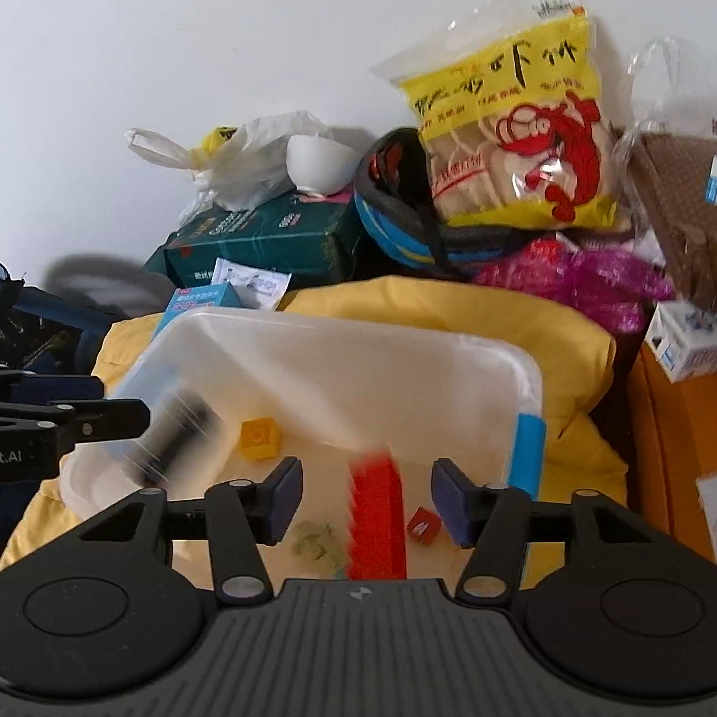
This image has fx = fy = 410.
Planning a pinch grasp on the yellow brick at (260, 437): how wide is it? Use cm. 4.4 cm
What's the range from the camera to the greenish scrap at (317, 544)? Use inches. 12.0 in
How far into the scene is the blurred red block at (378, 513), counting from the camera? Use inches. 5.0 in
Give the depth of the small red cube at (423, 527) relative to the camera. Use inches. 11.8 in
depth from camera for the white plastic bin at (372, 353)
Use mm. 273 mm
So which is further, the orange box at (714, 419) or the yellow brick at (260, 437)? the yellow brick
